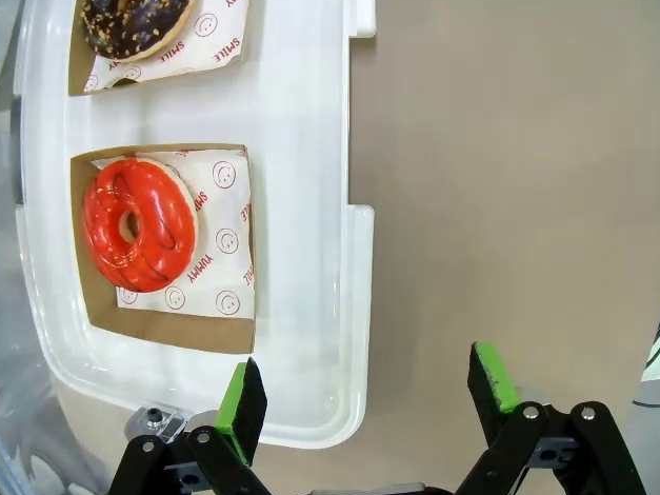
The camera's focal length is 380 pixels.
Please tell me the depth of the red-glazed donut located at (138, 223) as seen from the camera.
The camera depth at the red-glazed donut located at (138, 223) is 235 mm.
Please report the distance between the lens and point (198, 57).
The depth of point (198, 57) is 216 mm.
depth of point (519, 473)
Point (519, 473) appears at a camera distance of 67 mm.
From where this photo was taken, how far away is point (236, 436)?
From the viewpoint of this photo, point (236, 436) is 102 mm away.
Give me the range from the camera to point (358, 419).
The distance from the camera to point (358, 419) is 246 mm.
